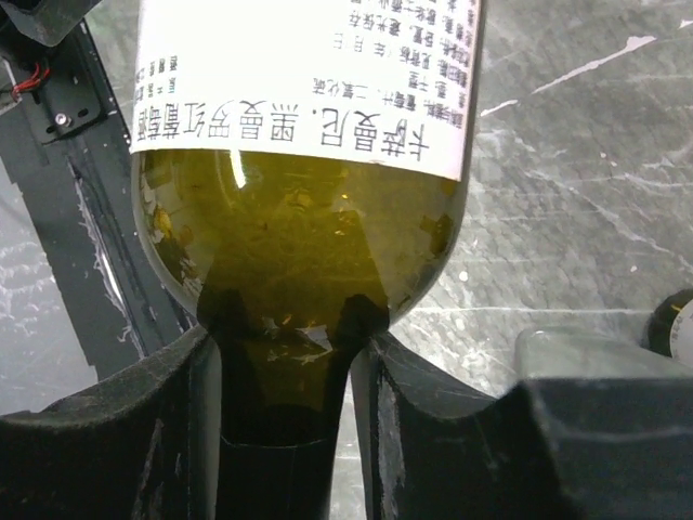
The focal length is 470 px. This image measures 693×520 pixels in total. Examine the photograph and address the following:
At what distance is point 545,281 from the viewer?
39.2 cm

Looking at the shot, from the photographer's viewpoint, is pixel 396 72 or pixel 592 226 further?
pixel 592 226

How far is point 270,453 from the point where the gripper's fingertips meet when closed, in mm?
44

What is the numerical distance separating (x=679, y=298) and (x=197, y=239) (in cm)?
38.3

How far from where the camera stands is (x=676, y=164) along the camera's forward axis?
38.5 centimetres

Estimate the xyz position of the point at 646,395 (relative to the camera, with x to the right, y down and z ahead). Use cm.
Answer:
(2.1, 1.0, 3.5)

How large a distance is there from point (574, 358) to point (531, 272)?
76mm

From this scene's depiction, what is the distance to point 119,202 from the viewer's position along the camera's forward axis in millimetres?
416

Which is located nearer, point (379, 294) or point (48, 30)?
point (379, 294)

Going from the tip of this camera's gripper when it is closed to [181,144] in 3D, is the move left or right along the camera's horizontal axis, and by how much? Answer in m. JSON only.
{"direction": "left", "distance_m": 0.019}

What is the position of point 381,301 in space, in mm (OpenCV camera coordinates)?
(8, 10, 114)

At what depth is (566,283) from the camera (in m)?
0.391

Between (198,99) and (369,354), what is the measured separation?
0.066 meters

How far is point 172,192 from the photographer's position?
0.105 m

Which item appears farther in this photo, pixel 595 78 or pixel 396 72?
pixel 595 78

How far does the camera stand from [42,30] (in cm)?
13.1

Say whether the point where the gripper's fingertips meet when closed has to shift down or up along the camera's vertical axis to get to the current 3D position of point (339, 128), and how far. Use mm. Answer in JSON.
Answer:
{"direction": "up", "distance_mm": 46}

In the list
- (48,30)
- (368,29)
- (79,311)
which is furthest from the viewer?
(79,311)

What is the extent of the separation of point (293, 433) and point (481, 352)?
30.5 centimetres

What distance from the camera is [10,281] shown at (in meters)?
0.422

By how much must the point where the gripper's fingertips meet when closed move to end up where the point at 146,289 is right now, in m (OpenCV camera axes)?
(-0.165, 0.009, 0.266)

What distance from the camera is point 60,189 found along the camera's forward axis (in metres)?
0.417

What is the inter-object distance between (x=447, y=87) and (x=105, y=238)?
392 millimetres

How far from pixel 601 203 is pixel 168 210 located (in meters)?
0.375

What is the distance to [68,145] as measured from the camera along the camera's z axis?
41.7cm

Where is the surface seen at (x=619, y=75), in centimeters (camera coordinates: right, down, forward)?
(21.7, -14.7, 38.7)

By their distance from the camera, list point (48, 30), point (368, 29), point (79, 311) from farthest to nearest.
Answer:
point (79, 311) > point (48, 30) > point (368, 29)
